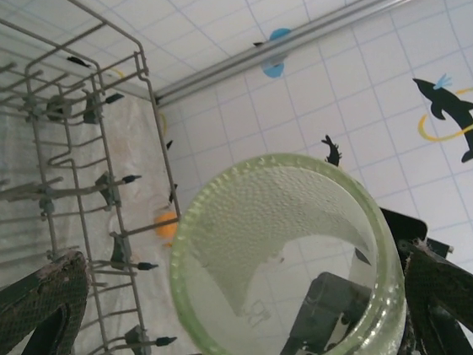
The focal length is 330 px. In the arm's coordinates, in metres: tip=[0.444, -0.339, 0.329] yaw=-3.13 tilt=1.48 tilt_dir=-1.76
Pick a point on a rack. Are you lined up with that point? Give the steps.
Rack: at (29, 88)
Spot straight below the gripper: (207, 278)
Offset right in the picture ≈ -0.018 m
Offset up in the picture ≈ 0.290 m
Picture right, in the arm's axes = (cos(yaw), sin(yaw)) = (cos(-3.13), sin(-3.13)) = (-1.000, -0.012)
Picture up, in the arm's axes = (-sin(yaw), cos(yaw)) = (0.012, -1.000)
Move = offset right × picture right + offset up × picture up = -0.018 × (-1.000, -0.012) + 0.290 × (0.012, -1.000) = (0.021, -0.290) m
Goal = tip + move = (0.444, -0.339) + (0.021, -0.290) = (0.465, -0.629) m
Length of the move = √(0.021² + (-0.290)²) = 0.291 m
Lined up (within 0.02 m)? 0.291 ≥ 0.02, so no
